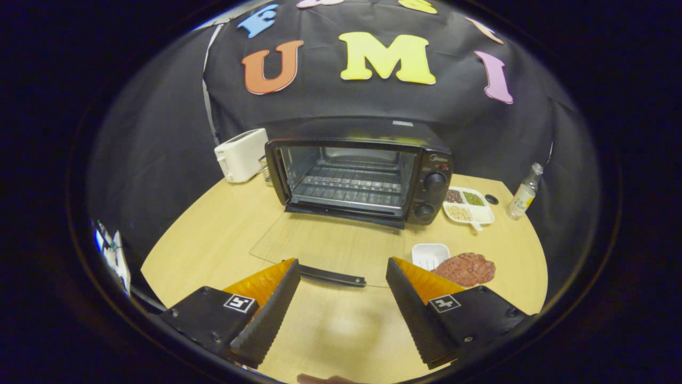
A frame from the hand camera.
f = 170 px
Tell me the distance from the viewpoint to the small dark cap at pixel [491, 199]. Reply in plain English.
Around 15.7 inches.
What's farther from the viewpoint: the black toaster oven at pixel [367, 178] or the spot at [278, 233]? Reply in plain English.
The black toaster oven at pixel [367, 178] is further away.
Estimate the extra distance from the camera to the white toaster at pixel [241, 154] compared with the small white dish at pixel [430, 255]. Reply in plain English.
By about 8.8 inches.
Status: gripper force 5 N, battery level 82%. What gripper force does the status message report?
The reported gripper force is 5 N.
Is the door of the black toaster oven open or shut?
The door of the toaster oven is open.
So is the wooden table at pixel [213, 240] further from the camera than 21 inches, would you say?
No.
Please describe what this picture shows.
The picture shows a wide-angle view of a two-jawed gripper in front of a light wooden table bearing a black toaster oven, a white toaster, dishes, a bottle and a reddish-brown item, with colourful letters on a black curtain behind.
